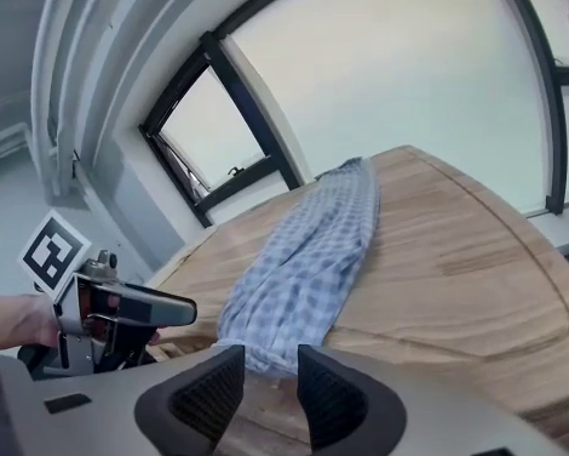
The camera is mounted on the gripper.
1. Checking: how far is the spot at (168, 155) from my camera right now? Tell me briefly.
Around 1.384 meters.
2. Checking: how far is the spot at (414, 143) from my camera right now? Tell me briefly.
Around 0.879 meters.
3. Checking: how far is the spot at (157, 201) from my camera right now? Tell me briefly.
Around 1.270 meters.
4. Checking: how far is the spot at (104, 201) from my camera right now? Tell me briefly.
Around 1.379 meters.
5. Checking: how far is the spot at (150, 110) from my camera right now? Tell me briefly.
Around 1.165 meters.
